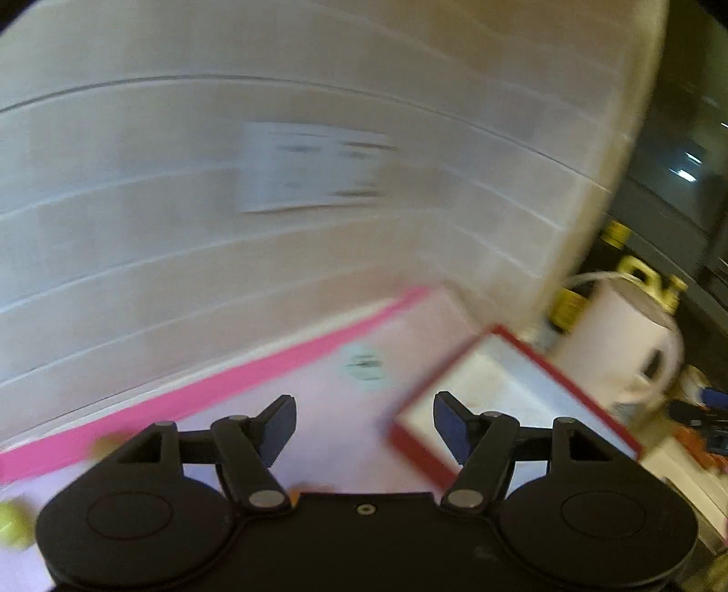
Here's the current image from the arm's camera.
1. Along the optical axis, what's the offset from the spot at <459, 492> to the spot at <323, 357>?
0.373 metres
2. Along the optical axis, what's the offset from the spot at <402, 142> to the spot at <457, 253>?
0.135 metres
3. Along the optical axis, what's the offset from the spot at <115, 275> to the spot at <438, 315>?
0.272 metres
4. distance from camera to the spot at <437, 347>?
0.489 metres
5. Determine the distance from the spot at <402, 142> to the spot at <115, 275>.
0.338 metres
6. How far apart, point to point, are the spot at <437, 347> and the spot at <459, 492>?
0.436 metres
